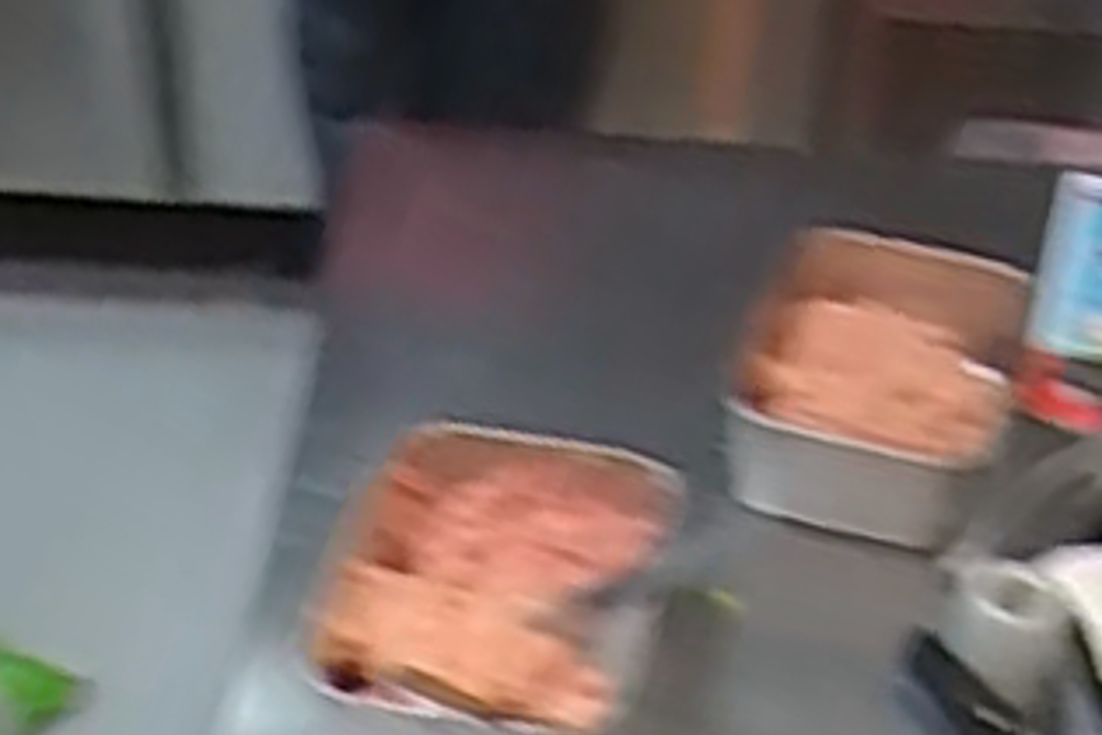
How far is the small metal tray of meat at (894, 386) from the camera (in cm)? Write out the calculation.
Endpoints: (902, 239), (840, 536)
Actual size ≈ 15.2 cm
Apparent size = √((902 - 840)² + (536 - 239)²) = 303 px
Focal length ≈ 1990 px
Distance from the camera = focal length × actual size / apparent size = 1990 × 15.2 / 303 = 99.8 cm
